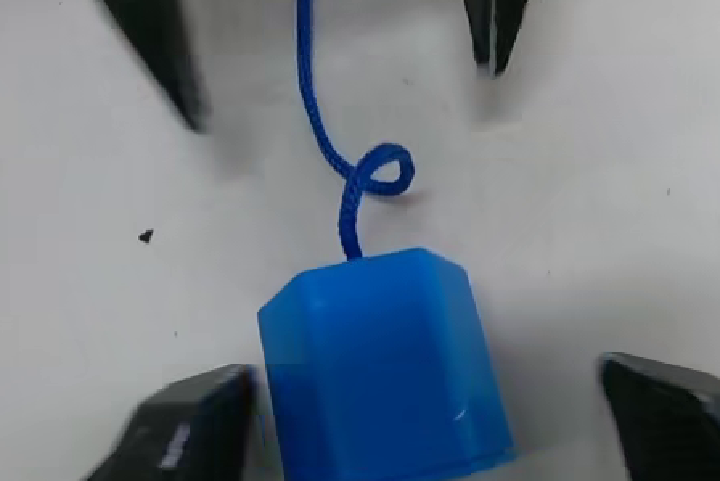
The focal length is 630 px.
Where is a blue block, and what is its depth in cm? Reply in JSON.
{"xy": [388, 402], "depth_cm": 7.9}
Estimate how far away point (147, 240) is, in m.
0.108
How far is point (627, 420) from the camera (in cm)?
9.4
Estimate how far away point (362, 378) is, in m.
0.080
